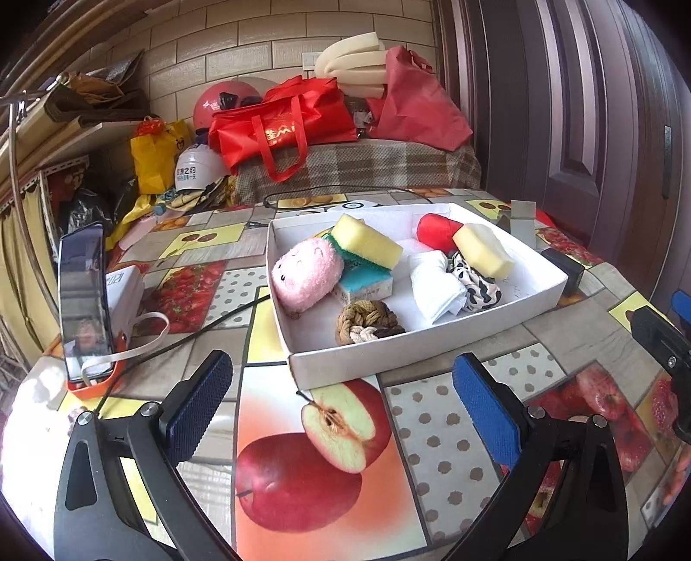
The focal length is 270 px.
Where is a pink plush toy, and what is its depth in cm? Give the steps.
Pixel: (310, 269)
Edges: (288, 252), (324, 296)
Span in the image = sqrt((324 - 288)**2 + (296 - 252)**2) = 57 px
Actual span ~ 4.9 cm
Depth = focal length * actual span / span in the image = 270 * 4.9 / 57 = 23.2 cm
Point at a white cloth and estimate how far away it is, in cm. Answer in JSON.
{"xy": [437, 291], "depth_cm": 21.9}
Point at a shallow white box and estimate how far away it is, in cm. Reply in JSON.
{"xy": [526, 283], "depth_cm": 27.5}
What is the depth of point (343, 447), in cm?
14.2
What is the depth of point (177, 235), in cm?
47.9
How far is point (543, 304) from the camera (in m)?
0.215
